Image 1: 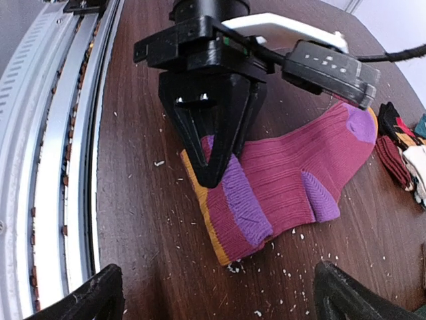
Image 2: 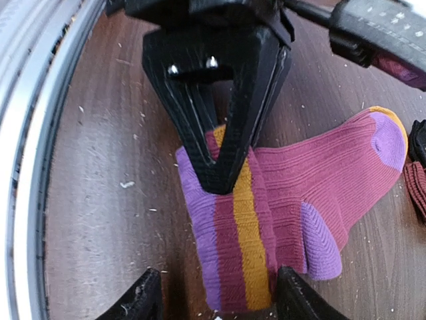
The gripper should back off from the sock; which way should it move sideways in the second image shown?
left
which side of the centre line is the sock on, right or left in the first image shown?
right
